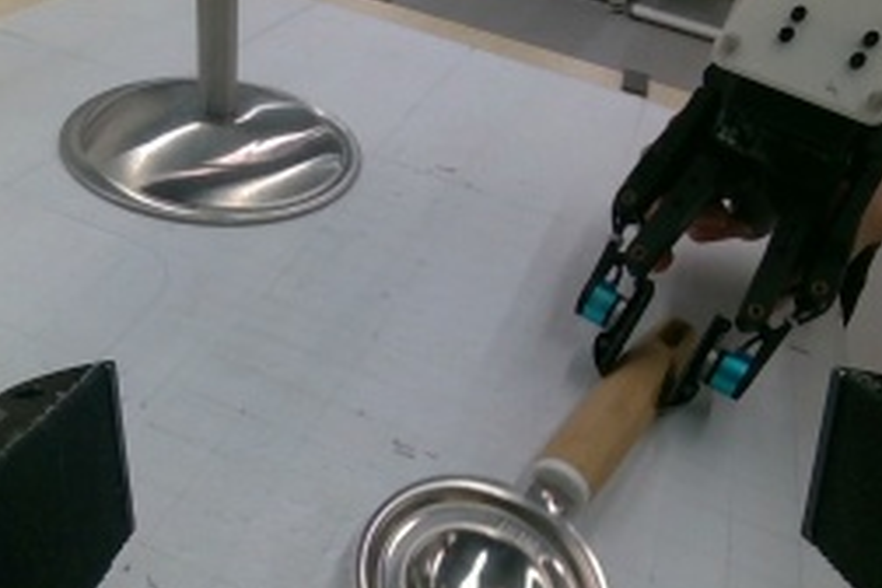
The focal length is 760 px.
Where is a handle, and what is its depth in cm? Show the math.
Location: (579, 456)
Edges: (594, 389), (643, 429)
Apparent span = √((643 - 594)² + (429 - 389)²) = 63 px
Actual span ≈ 2.2 cm
Distance = focal length · actual span / apparent span = 760 · 2.2 / 63 = 26.5 cm
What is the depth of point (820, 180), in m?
0.27
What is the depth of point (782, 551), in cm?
25.4
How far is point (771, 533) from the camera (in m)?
0.26
